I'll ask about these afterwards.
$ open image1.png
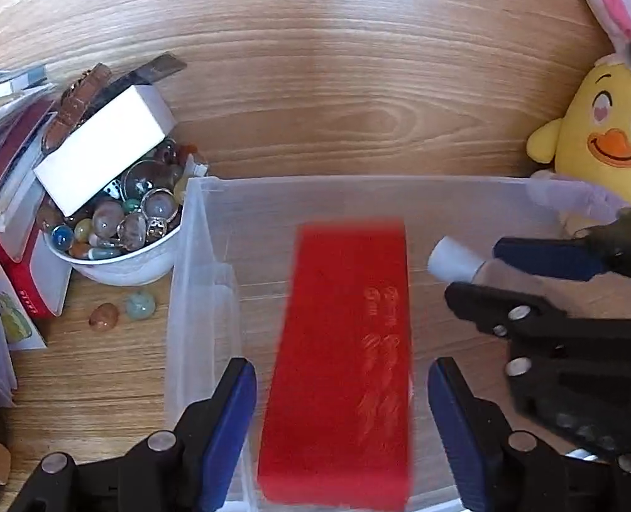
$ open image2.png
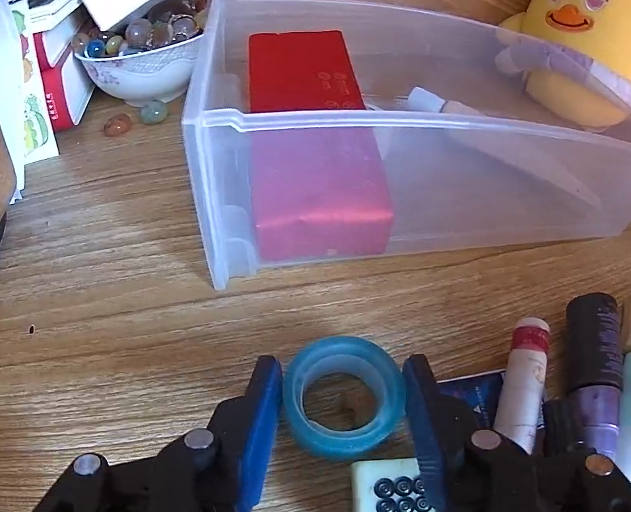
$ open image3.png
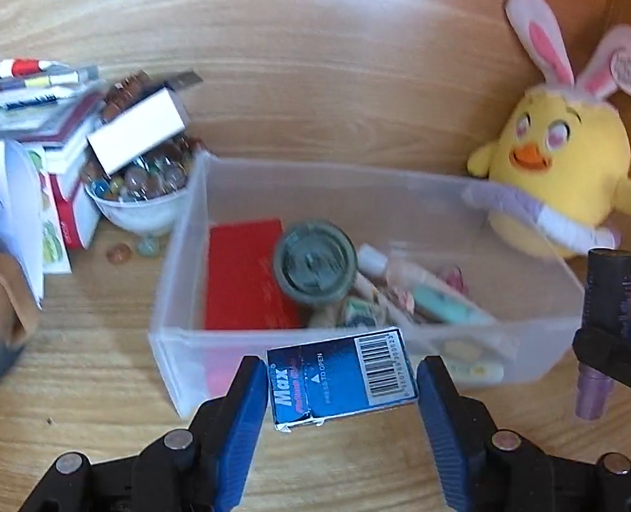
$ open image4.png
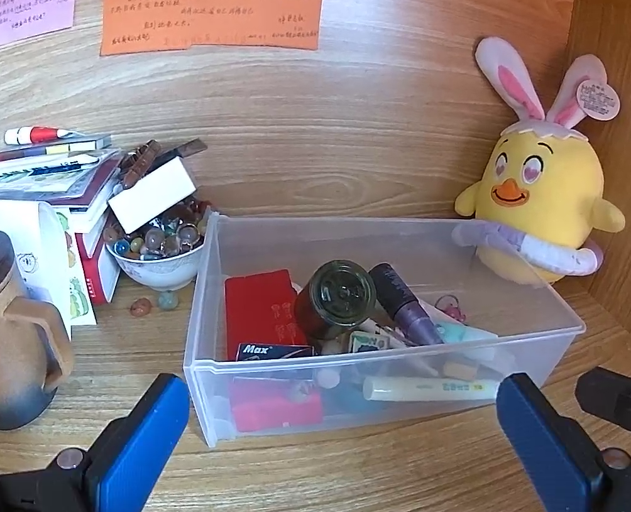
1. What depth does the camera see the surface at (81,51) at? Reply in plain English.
Around 276 millimeters.
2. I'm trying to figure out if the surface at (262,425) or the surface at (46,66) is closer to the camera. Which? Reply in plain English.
The surface at (262,425) is closer to the camera.
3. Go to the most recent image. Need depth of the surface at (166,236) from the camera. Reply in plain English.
It's 310 millimeters away.
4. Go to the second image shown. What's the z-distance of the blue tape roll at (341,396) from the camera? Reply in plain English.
The depth is 128 millimeters.
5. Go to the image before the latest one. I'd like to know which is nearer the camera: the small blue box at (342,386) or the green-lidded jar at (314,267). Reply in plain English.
Looks like the small blue box.
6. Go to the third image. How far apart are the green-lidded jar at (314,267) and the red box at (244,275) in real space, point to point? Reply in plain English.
Somewhere around 75 millimeters.
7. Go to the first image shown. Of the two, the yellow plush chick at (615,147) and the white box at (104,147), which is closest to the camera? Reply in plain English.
The white box, I think.
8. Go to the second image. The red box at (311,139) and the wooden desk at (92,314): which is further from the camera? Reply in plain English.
The farther one is the wooden desk.
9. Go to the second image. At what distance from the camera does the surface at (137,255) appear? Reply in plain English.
Depth: 161 millimeters.
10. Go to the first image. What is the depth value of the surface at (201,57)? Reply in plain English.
That's 216 millimeters.
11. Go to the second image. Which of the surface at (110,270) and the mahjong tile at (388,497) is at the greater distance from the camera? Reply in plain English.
My answer is the surface at (110,270).
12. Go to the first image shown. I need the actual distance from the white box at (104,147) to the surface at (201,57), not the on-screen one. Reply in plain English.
Approximately 92 millimeters.
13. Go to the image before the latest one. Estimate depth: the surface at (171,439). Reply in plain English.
Looks like 75 millimeters.
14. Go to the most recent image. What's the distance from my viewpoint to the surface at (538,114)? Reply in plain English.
355 millimeters.
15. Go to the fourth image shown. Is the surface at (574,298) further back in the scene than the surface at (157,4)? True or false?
True.
